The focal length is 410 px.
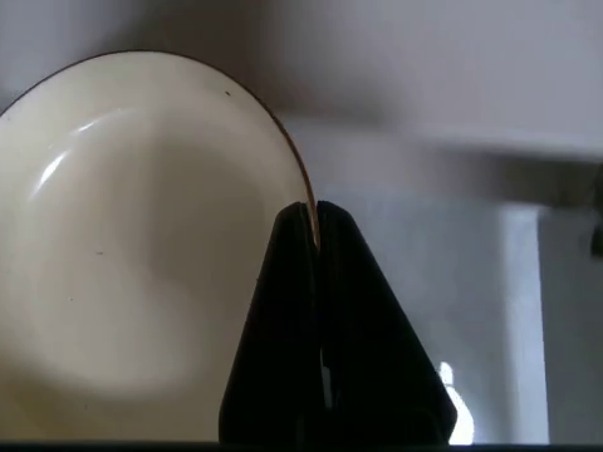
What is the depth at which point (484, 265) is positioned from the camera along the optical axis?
55.9cm

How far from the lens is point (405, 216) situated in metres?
0.57

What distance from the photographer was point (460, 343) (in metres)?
0.58

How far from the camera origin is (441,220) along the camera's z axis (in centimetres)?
56.0

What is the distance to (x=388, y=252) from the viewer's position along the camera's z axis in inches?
22.64

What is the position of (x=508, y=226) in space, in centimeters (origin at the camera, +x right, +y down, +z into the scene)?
(26.9, 0.1, 54.9)

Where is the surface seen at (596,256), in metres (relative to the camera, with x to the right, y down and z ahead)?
(0.278, 0.029, 0.400)

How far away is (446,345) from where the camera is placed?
580mm

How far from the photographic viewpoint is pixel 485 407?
57.9 cm

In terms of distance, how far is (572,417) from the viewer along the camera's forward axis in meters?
0.42

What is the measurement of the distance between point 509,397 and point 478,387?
0.04 meters
